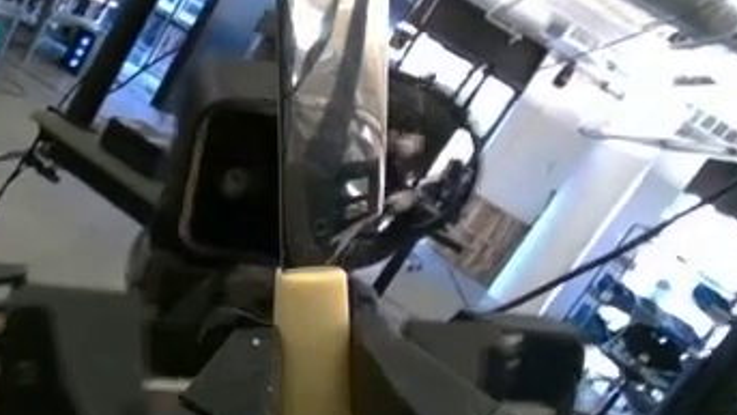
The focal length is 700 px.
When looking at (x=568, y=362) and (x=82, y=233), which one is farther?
(x=82, y=233)

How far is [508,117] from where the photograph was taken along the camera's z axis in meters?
5.324

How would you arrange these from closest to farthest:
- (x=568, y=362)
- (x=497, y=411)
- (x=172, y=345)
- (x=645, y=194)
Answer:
(x=497, y=411) < (x=172, y=345) < (x=568, y=362) < (x=645, y=194)

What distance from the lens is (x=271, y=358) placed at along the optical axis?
88mm

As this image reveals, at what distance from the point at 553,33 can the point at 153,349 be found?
17.582ft

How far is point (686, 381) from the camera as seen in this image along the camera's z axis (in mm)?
564

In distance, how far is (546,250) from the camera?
533.6 centimetres

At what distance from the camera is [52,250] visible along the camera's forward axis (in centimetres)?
293.1

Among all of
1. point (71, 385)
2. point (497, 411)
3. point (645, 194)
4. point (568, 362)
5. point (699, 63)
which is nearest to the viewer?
point (497, 411)

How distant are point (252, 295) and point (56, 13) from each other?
5.340 meters

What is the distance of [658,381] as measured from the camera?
510.3 centimetres

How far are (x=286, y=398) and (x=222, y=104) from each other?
0.101m

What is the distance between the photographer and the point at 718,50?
187.57 inches

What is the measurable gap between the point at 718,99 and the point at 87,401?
17.766 feet

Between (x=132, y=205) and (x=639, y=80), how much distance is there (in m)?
4.842

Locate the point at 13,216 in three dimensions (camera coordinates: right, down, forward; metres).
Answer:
(-1.646, 0.039, 3.015)

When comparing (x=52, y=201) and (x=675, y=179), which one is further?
(x=675, y=179)

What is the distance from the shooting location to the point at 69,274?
2851mm

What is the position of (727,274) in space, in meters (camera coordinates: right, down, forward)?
(2.357, 0.451, 5.076)

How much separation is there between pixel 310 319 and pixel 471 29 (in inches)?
196.73

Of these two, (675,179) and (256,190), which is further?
(675,179)

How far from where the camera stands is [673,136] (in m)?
5.256

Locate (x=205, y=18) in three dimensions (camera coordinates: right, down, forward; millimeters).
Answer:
(-222, -255, 921)
